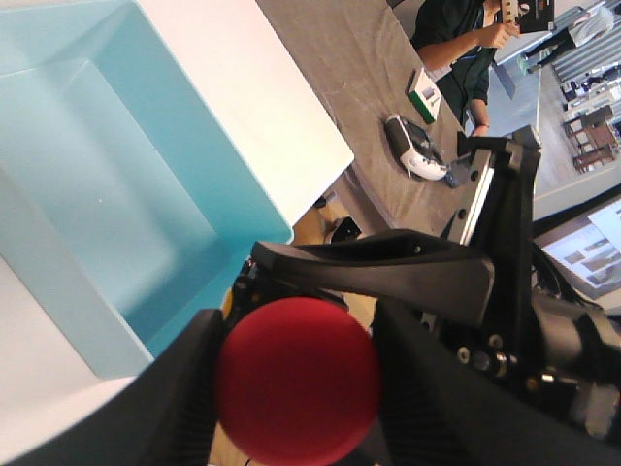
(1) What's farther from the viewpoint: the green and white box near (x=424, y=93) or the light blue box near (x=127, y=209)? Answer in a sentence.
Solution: Looking at the green and white box near (x=424, y=93) and the light blue box near (x=127, y=209), the one further back is the green and white box.
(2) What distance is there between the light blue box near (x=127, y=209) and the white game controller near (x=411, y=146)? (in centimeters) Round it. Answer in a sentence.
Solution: Measured point to point, the light blue box near (x=127, y=209) and the white game controller near (x=411, y=146) are 75 centimeters apart.
